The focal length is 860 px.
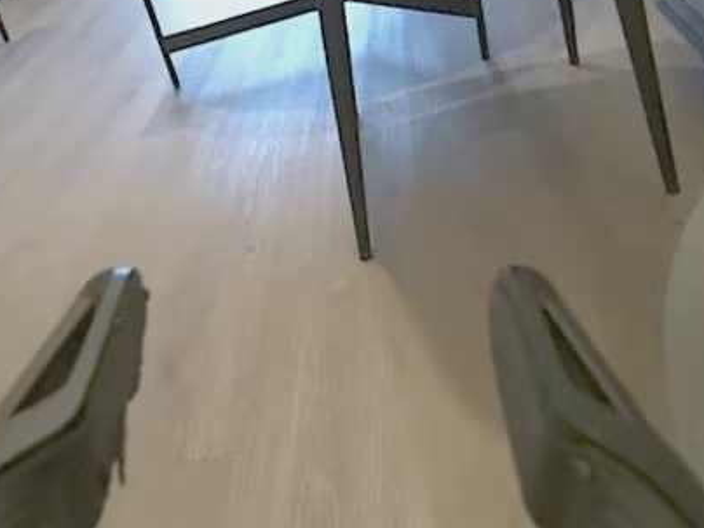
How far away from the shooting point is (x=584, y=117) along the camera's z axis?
4.110 ft

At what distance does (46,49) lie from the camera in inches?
94.82

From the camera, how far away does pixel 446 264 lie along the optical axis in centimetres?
104.8

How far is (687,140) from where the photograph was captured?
113.3 cm

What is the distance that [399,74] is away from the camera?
1.568 m

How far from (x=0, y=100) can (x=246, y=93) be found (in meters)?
0.811

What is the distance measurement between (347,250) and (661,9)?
0.777 metres

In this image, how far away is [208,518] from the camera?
0.824 m

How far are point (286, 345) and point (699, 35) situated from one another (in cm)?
84.5

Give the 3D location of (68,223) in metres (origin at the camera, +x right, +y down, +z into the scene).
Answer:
(-0.470, -0.067, 1.422)

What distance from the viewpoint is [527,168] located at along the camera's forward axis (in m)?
1.180

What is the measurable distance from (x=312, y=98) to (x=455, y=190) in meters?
0.504

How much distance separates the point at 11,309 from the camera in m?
1.243

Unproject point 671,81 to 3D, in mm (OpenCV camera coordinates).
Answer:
(473, -272, 1275)

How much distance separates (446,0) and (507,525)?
1023mm

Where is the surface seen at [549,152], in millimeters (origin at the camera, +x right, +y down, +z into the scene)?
(272, -155, 1193)

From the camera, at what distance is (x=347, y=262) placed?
1112 millimetres

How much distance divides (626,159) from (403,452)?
21.14 inches
